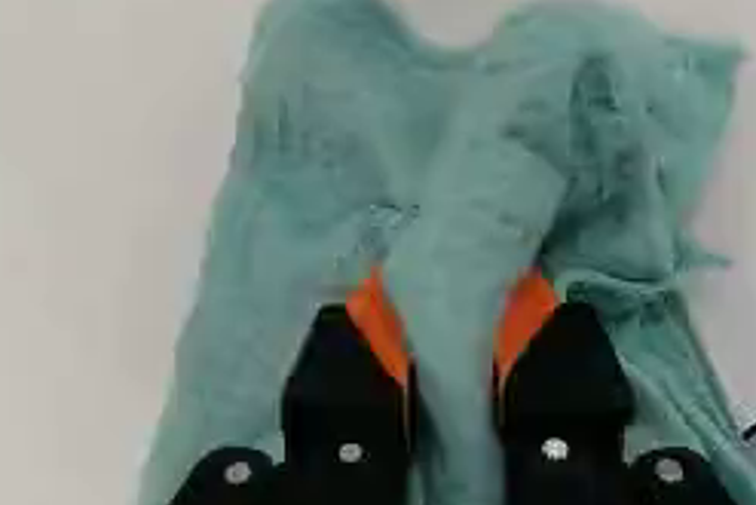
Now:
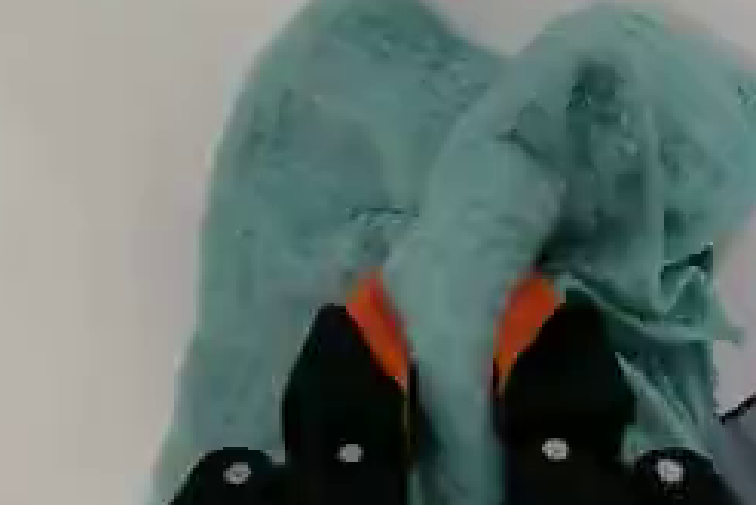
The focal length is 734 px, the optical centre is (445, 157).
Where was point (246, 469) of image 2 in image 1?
on the gripper
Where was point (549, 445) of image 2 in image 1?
moved
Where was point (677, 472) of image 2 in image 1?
on the gripper
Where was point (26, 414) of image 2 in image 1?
out of view
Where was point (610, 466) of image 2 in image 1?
on the gripper
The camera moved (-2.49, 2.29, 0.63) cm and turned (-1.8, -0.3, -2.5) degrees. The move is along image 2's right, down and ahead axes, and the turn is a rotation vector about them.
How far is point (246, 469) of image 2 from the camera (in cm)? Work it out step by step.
In image 1: it moves with the camera, so can't triangulate
Depth ≈ 12.4 cm
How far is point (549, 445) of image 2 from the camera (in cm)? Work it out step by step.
In image 1: it moved, so can't triangulate
Depth ≈ 12.5 cm
